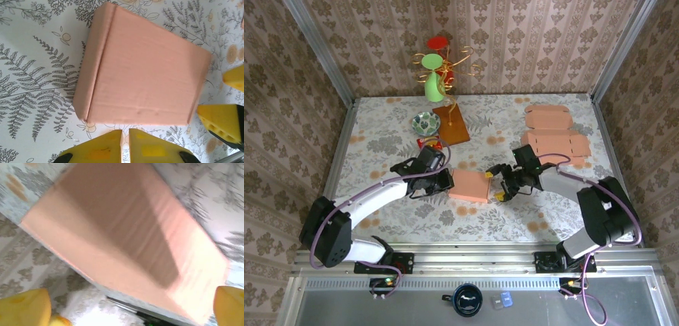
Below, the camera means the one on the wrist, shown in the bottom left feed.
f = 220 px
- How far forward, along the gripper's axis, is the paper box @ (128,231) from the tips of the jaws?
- Still 1.4 cm.
